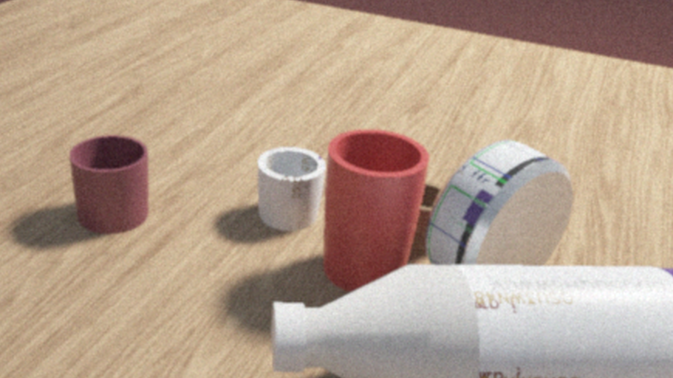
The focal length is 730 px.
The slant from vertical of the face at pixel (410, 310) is 55 degrees.
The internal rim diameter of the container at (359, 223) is 0.046 m.
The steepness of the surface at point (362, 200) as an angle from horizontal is 89 degrees.
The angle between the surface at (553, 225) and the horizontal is 90 degrees.
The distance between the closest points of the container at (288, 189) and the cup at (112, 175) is 0.068 m.
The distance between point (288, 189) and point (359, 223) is 0.071 m.
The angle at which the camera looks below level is 31 degrees.
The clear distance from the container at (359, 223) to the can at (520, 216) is 0.006 m.
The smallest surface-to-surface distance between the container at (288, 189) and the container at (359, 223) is 0.024 m.
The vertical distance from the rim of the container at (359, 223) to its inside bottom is 0.073 m.
